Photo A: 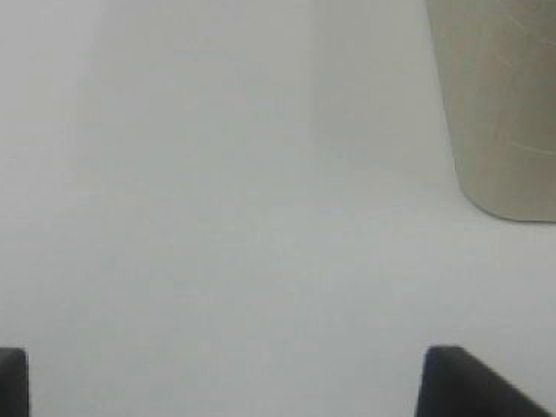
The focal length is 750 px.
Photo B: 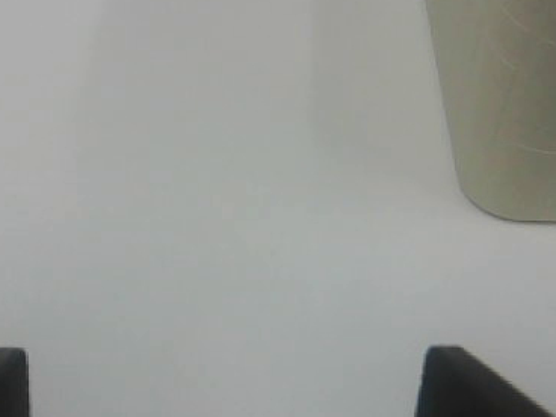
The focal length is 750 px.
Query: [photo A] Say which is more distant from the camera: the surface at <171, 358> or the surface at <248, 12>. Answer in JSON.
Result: {"answer": "surface at <248, 12>"}
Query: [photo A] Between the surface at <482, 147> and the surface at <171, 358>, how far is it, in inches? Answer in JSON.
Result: {"answer_in": 7.9}
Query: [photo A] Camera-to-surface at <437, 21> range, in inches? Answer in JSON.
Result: {"answer_in": 20.4}
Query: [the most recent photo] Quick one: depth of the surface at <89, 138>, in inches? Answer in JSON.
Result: {"answer_in": 18.7}
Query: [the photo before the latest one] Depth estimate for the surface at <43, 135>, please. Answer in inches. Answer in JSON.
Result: {"answer_in": 18.7}
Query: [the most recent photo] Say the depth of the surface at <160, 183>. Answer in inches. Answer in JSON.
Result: {"answer_in": 17.9}
